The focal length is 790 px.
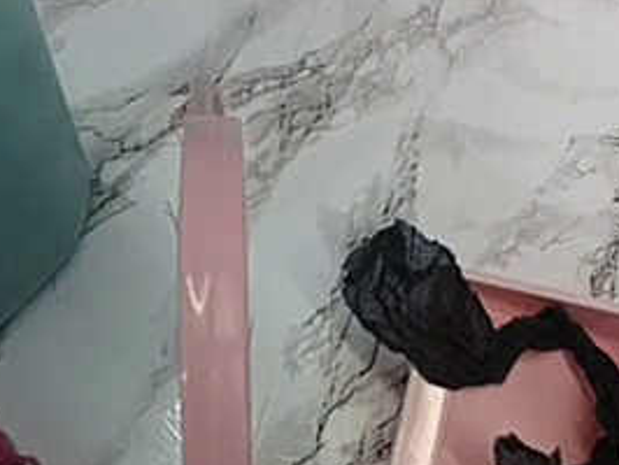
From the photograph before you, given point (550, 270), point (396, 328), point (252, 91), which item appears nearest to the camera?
point (396, 328)

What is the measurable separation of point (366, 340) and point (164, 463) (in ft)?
0.305

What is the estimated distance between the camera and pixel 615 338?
264 millimetres

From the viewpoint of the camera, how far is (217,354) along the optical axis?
4.08 inches

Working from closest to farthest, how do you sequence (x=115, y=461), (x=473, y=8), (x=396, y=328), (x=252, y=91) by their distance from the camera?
(x=396, y=328) < (x=115, y=461) < (x=252, y=91) < (x=473, y=8)

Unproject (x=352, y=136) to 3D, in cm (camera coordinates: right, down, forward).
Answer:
(1.9, -4.3, 34.6)

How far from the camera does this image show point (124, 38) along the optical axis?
0.364m

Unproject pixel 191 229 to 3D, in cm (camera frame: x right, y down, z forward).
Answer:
(-1.6, -0.1, 10.9)

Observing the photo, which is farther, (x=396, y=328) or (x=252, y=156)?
(x=252, y=156)

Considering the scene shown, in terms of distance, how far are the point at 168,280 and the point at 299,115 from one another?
95mm

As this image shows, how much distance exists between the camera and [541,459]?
0.796 feet

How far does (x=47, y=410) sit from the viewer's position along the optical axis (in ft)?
0.961

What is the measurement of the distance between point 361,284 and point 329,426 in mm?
62

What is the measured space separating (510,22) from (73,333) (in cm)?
25.5

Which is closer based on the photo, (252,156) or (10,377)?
(10,377)

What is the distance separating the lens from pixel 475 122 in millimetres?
352

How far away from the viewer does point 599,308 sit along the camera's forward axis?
0.257 m

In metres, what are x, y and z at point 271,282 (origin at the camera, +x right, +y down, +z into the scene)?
(-0.016, 0.020, 0.318)

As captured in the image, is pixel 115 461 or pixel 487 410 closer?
pixel 487 410

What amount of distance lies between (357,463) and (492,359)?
70 millimetres

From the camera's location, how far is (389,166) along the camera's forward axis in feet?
1.118

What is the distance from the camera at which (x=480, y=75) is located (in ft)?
1.190

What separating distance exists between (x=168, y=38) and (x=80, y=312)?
140 mm
